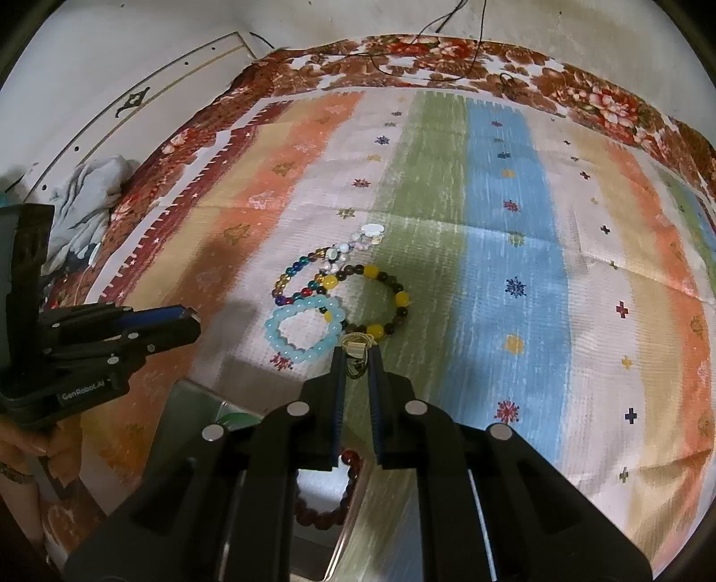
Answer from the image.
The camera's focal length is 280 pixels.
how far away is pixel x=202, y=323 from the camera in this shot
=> I'd estimate 10 inches.
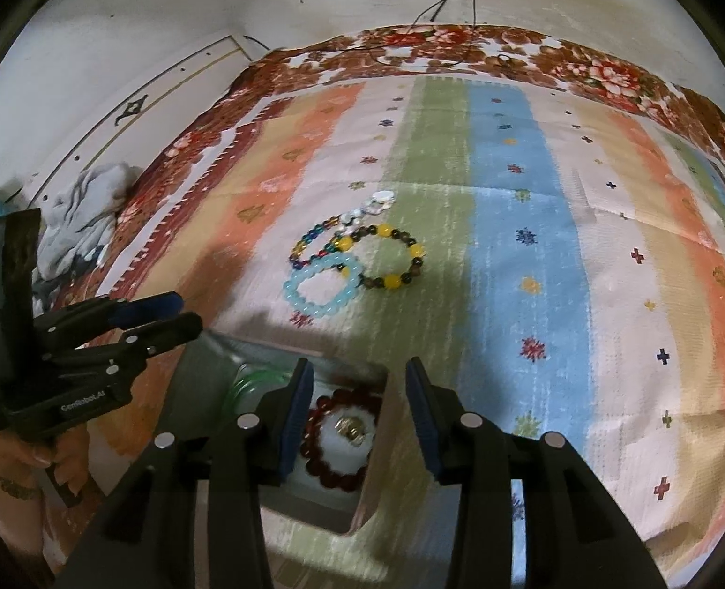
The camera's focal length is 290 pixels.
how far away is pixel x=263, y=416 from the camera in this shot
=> I'd estimate 3 inches.
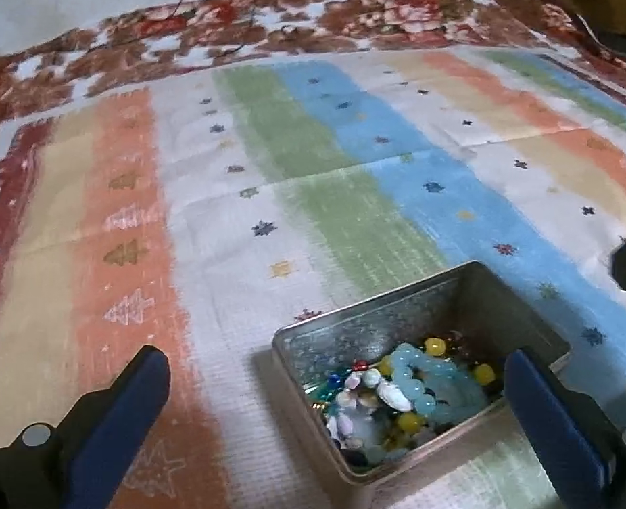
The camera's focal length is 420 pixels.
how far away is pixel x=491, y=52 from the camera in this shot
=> I'd estimate 35 inches.
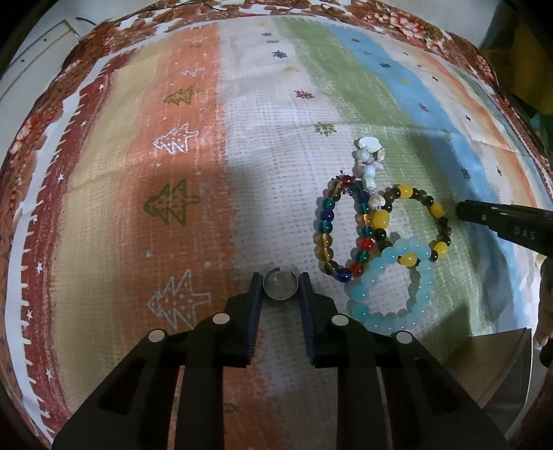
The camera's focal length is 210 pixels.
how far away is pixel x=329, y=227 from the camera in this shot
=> I'd estimate 5 inches.
